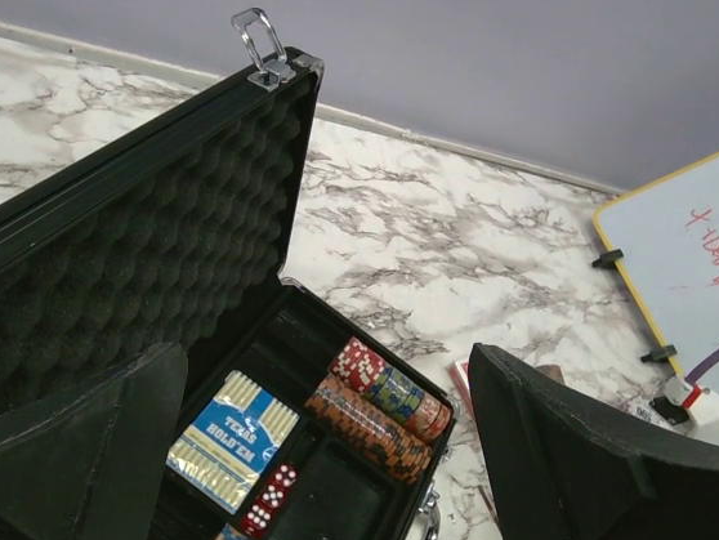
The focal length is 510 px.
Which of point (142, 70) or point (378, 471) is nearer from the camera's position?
point (378, 471)

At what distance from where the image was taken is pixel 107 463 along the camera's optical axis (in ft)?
0.317

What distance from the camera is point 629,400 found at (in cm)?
61.9

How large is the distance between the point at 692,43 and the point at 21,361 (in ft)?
2.689

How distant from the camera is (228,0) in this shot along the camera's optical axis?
0.574 meters

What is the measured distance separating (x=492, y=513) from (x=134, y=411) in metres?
0.435

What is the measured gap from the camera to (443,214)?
0.671m

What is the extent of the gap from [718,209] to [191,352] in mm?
708

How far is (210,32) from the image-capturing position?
1.979 feet

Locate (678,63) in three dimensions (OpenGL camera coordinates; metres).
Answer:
(0.435, 0.281, -0.704)

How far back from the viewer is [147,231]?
26.0 cm

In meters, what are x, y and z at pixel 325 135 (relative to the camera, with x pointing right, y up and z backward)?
(-0.045, 0.173, -0.662)

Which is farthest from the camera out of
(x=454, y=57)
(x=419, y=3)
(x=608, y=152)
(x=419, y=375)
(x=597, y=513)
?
(x=608, y=152)

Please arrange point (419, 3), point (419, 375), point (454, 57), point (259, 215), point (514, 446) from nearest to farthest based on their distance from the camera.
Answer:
point (514, 446) → point (259, 215) → point (419, 375) → point (419, 3) → point (454, 57)

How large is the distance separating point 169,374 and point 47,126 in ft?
1.578

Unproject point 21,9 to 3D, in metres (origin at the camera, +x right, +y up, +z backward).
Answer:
(-0.374, 0.288, -0.558)

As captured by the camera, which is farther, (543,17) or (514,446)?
(543,17)

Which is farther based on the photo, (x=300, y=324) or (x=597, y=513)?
(x=300, y=324)

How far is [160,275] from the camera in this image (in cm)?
29.5

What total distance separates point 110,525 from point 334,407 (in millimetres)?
316

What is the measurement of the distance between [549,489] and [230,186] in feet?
0.909

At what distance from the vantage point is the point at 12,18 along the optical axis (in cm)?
56.2

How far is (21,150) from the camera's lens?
18.55 inches
